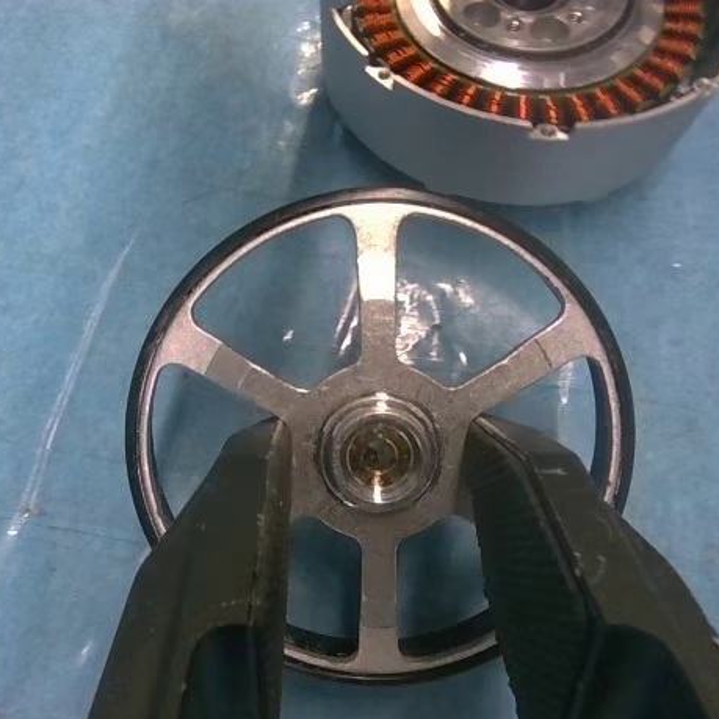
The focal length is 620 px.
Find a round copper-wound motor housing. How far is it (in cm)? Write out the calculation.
Position in the image: (497, 101)
Endpoints: (332, 102), (705, 102)
Span in pixels = 705 − 332 = 373 px
Actual span ≈ 7.6 cm
Depth = focal length × actual span / span in pixels = 620 × 7.6 / 373 = 12.6 cm
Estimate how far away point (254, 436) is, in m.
0.08
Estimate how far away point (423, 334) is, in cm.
13.1
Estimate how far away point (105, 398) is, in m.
0.14
